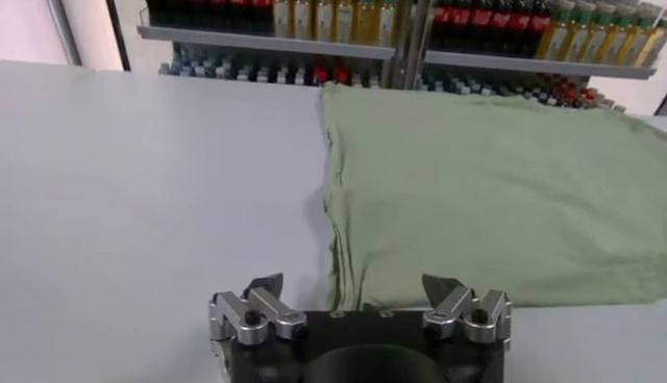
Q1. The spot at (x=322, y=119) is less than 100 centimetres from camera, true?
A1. yes

